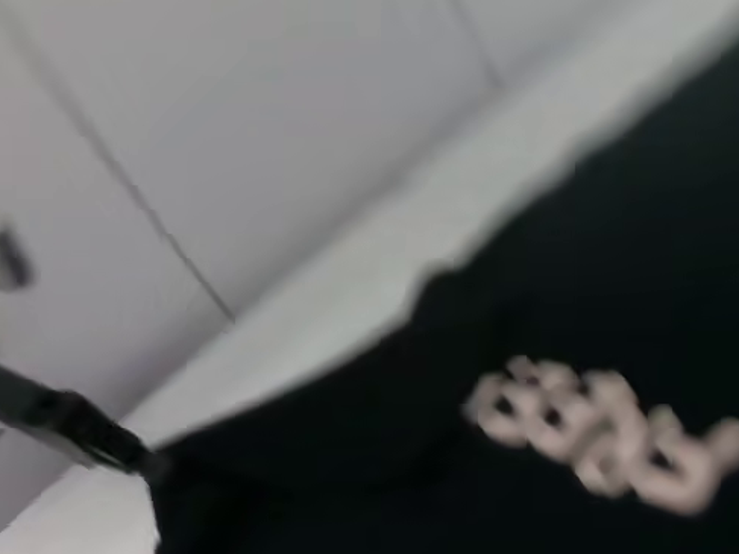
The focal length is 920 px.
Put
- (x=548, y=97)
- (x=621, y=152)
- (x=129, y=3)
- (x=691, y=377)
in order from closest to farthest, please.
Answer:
(x=691, y=377), (x=621, y=152), (x=129, y=3), (x=548, y=97)

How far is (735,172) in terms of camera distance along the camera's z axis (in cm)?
59.7

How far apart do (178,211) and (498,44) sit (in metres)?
0.40

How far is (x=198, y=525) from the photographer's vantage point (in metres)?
0.57

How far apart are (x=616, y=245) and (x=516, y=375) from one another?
13.3cm

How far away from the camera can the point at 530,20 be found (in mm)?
1044

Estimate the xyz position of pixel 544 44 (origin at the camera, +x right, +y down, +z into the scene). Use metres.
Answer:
(0.199, -0.264, 1.057)

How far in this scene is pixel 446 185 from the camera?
0.91m

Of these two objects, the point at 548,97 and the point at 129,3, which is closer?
the point at 129,3

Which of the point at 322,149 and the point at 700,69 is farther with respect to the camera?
the point at 322,149

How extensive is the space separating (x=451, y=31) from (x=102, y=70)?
371 mm

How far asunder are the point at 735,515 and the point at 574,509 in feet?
0.24

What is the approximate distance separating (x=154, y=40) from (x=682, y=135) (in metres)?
0.48

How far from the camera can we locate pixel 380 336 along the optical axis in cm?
67.8

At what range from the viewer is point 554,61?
3.500 feet

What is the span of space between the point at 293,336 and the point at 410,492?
0.32 metres

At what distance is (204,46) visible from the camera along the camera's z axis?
0.89 m

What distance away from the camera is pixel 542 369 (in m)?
0.51

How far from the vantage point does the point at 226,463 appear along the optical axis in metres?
0.61

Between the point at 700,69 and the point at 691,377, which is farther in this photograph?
the point at 700,69

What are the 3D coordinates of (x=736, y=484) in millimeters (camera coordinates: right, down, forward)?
(144, 82, 358)

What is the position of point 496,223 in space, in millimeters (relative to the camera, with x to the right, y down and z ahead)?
(104, -43, 749)

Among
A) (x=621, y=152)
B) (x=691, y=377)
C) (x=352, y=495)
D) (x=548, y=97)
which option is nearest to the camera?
(x=691, y=377)
